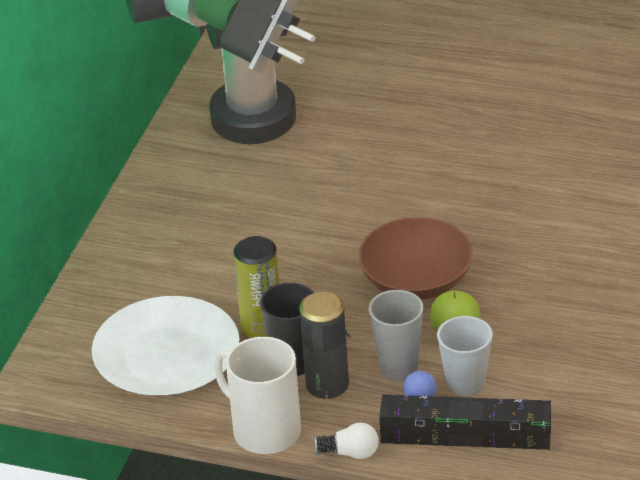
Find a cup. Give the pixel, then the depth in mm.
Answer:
[465,353], 2981 mm

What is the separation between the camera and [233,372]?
297.0 centimetres

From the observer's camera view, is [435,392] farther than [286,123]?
No

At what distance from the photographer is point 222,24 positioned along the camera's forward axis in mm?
3019

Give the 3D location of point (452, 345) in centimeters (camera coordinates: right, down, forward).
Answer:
(16.1, 12.9, 304.5)

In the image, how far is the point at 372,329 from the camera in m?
3.03

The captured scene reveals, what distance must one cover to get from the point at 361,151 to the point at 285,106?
0.13m

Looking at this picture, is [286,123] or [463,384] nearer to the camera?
[463,384]

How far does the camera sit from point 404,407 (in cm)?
296.1

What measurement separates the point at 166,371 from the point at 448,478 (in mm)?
396

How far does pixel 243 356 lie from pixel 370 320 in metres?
0.24

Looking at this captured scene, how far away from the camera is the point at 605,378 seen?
3.05m

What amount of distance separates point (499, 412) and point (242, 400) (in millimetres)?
303

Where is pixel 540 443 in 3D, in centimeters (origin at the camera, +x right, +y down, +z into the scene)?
(26.0, 24.0, 295.2)

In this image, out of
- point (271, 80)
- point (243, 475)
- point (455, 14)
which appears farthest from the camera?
point (243, 475)

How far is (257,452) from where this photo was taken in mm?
2979

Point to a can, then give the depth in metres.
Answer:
[254, 280], 3.065 metres

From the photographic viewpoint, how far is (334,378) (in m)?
3.02

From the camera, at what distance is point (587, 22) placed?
11.901 ft
